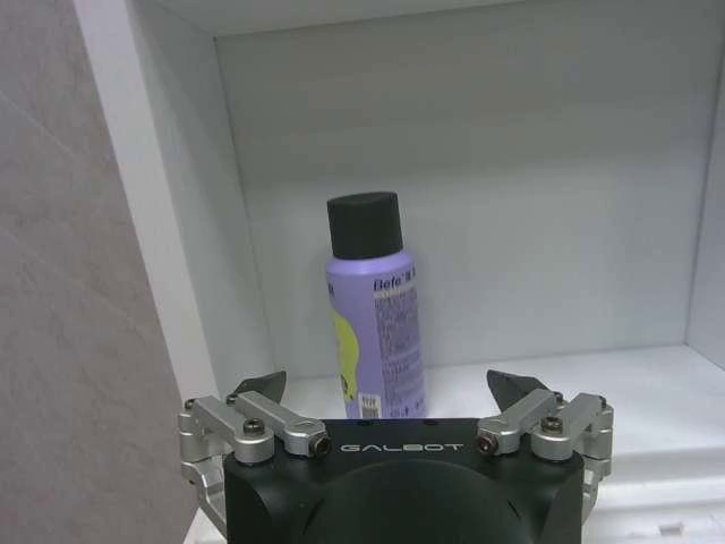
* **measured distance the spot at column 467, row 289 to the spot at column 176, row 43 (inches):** 7.6
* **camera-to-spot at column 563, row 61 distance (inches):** 9.1
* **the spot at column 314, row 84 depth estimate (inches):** 9.3
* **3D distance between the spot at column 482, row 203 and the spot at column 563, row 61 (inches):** 3.3
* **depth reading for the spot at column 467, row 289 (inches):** 10.6
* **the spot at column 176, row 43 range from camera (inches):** 7.0
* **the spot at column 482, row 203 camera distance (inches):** 10.0
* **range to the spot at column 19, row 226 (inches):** 10.7
